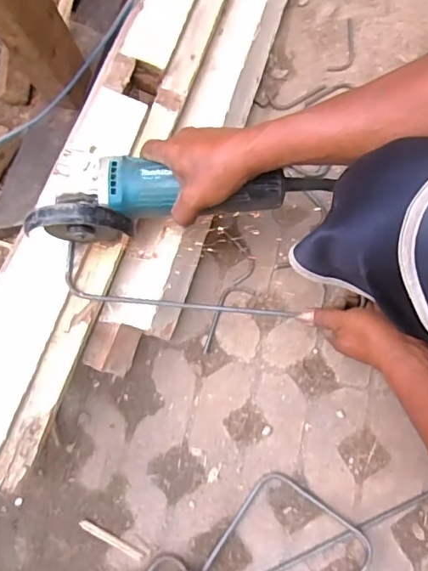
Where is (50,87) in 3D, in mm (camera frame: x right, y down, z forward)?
(-227, -277, 704)

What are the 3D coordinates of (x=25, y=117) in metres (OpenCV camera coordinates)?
(-0.300, -0.269, 0.813)

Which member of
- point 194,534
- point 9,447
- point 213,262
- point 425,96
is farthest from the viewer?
point 213,262

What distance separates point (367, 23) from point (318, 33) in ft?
0.265

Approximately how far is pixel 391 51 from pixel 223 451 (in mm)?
645

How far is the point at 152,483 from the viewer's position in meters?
0.654

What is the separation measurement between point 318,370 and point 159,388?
0.700 feet

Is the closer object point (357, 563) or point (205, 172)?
point (205, 172)

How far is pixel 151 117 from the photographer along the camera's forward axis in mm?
641

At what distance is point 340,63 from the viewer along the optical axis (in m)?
0.767

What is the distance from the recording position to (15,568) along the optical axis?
644mm

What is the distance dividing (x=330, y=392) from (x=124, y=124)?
0.430 meters

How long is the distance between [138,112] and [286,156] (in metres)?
0.256

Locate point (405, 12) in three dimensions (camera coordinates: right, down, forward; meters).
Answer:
(0.306, -0.436, 0.770)

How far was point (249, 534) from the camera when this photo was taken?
0.622m

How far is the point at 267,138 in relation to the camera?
45.2 cm

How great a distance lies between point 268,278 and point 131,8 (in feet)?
1.325

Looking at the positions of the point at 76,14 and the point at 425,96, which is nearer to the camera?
the point at 425,96

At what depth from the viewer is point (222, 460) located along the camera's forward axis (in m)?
0.648

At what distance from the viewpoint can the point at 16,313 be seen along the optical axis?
56.5 cm

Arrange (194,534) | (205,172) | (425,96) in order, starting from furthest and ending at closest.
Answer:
1. (194,534)
2. (205,172)
3. (425,96)

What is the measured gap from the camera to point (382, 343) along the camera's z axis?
1.630 ft

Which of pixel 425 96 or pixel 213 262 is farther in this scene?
pixel 213 262
